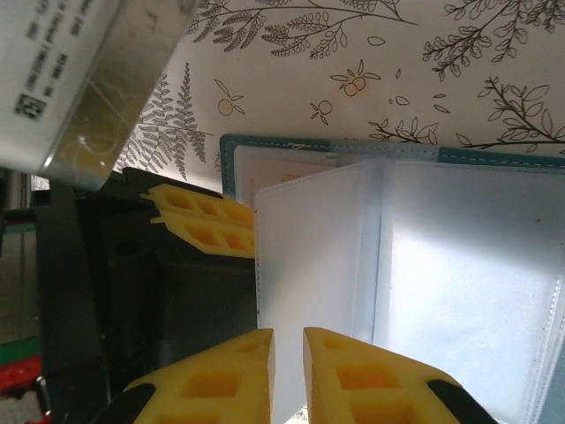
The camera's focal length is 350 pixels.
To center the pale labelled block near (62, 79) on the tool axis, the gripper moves 36 millimeters to the left and 68 millimeters up.
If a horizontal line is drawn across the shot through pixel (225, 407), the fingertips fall above it.
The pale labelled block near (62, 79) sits 53 millimeters from the camera.
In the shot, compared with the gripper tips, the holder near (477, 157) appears higher.
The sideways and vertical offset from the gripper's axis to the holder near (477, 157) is 66 millimeters to the right and 38 millimeters up.
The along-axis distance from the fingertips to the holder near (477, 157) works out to 46 millimeters.
